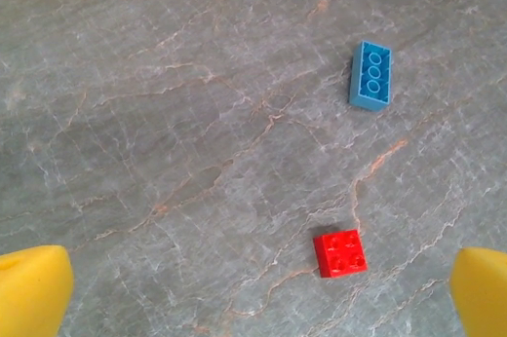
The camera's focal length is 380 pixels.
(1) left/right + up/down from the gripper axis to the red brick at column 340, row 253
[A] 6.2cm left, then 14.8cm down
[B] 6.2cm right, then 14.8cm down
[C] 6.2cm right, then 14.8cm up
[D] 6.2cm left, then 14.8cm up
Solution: B
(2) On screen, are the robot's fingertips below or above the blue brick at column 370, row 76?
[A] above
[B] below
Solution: B
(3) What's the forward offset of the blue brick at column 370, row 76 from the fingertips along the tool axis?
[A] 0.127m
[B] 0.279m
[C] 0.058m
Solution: B
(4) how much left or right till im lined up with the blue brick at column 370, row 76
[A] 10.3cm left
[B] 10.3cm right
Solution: B
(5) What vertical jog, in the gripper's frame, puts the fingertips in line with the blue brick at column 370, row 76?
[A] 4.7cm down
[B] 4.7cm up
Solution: A
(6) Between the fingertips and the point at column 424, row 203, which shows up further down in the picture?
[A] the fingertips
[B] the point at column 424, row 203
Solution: A
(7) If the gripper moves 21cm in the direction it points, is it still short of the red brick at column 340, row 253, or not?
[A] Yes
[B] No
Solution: B
